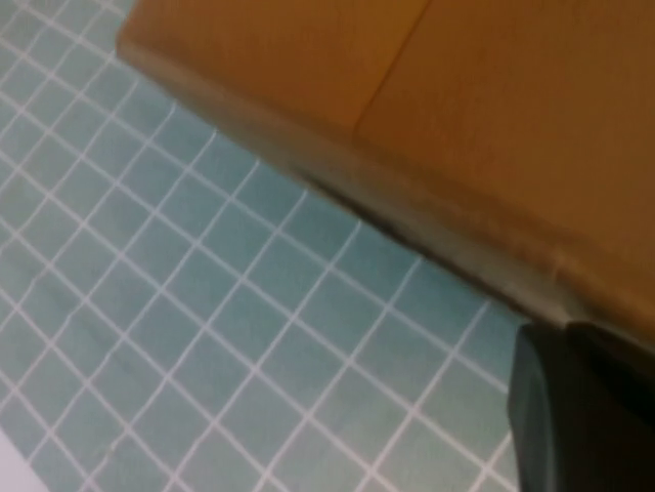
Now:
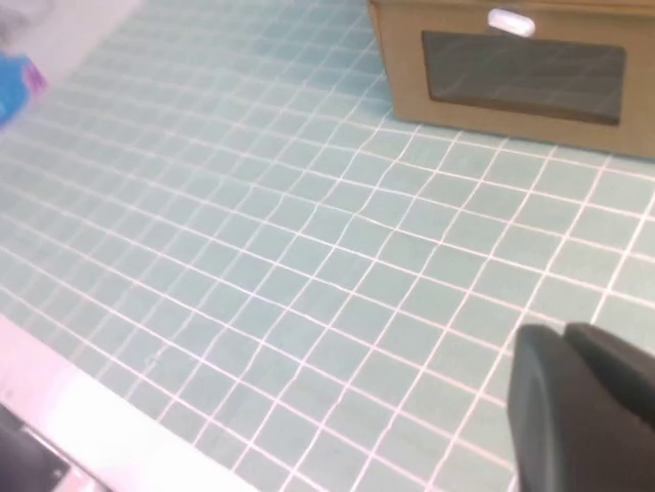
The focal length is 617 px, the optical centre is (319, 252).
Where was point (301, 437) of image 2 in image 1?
out of view
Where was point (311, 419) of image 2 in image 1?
out of view
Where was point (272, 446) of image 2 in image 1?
out of view
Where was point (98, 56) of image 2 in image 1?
out of view
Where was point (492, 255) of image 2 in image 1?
out of view
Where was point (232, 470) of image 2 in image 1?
out of view
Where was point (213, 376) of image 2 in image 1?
out of view
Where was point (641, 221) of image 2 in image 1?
out of view
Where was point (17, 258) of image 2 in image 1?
out of view
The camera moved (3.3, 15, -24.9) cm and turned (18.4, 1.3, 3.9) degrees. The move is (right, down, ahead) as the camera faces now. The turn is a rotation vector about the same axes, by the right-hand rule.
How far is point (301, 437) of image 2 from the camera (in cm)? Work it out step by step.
Same point in image 1: out of view, so can't triangulate
Depth by eye ≈ 49.2 cm
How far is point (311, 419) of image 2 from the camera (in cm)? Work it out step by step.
Same point in image 1: out of view, so can't triangulate
Depth by eye ≈ 49.7 cm
